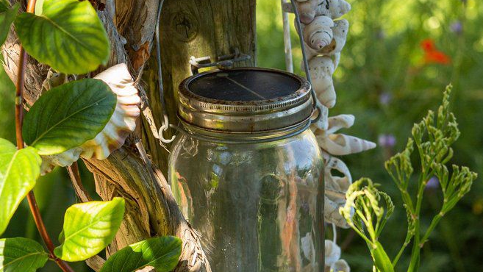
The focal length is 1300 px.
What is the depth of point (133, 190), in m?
0.79
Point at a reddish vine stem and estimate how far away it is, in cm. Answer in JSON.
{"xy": [19, 87], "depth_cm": 71.1}
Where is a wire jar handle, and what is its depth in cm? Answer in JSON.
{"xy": [159, 45], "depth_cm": 88.1}
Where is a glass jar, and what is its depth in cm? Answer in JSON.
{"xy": [253, 197], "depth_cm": 86.7}
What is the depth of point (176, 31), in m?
0.91
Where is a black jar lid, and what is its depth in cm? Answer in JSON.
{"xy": [245, 101], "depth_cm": 81.7}
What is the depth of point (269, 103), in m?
0.81
